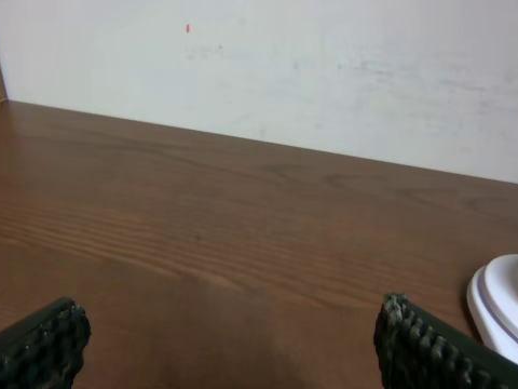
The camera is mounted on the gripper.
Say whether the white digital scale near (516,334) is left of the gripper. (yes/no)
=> No
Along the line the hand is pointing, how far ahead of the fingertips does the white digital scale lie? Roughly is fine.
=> About 0.12 m
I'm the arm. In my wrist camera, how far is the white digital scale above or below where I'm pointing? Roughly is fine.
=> Down: 0.14 m
